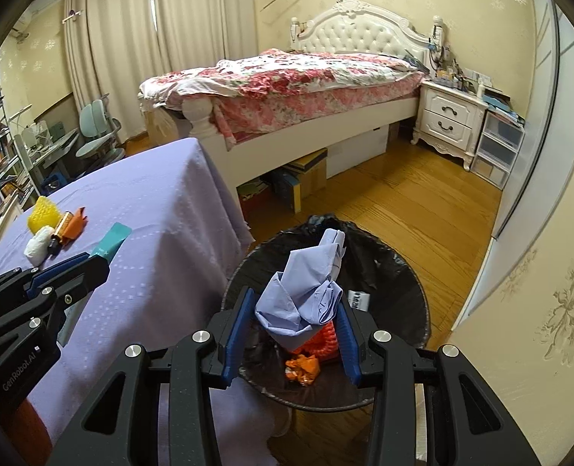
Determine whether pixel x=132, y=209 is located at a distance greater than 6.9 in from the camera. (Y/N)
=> Y
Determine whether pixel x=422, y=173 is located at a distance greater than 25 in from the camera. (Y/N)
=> Y
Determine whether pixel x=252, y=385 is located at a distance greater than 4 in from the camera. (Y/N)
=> Y
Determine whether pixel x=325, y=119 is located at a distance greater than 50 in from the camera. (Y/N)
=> N
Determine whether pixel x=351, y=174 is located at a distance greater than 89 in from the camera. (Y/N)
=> N
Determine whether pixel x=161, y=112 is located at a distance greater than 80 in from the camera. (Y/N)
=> N
